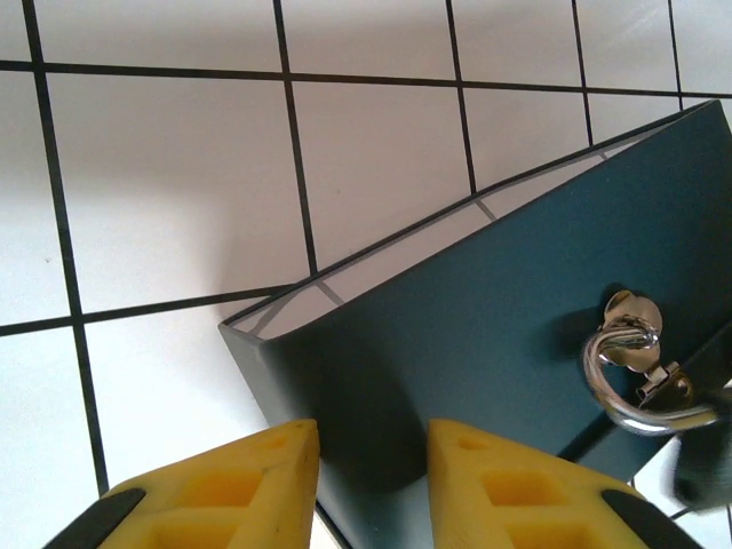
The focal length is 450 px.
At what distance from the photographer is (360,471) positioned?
3.54 inches

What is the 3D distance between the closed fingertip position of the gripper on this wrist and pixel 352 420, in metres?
0.008

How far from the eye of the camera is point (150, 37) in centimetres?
19.1

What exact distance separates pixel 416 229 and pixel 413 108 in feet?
0.214

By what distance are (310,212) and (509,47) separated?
164mm

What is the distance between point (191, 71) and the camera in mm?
197

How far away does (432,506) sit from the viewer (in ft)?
0.280

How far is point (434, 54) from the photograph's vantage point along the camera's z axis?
0.813ft

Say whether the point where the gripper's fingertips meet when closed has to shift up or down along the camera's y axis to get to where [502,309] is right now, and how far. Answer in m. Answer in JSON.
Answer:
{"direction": "up", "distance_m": 0.027}

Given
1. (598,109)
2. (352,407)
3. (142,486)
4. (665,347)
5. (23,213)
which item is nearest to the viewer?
(142,486)

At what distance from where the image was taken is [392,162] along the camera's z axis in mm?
236

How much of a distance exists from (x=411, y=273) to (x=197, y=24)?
0.568 feet

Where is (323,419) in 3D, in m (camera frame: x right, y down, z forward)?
(-0.008, 0.028, 0.089)

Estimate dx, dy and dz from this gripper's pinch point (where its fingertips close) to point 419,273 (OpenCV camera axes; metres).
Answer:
(0.010, -0.035, 0.003)

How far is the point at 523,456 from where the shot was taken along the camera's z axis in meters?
0.073

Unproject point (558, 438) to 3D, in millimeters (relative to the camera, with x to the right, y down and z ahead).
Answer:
(47, 39, 108)

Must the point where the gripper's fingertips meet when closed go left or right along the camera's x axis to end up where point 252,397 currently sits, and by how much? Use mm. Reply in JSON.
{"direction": "left", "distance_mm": 52}

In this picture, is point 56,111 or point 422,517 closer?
point 422,517

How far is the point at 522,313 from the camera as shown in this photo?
0.347 ft

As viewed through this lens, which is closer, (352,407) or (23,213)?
(352,407)

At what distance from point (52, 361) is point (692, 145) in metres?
0.235

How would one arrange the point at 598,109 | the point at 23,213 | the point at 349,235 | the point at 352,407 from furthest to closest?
the point at 598,109 → the point at 349,235 → the point at 23,213 → the point at 352,407

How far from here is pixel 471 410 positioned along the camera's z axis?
3.93 inches

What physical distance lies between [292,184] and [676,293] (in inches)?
6.21

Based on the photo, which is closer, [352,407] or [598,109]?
[352,407]

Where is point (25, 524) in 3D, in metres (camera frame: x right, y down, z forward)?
(-0.128, 0.093, 0.169)

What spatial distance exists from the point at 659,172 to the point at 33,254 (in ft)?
0.712
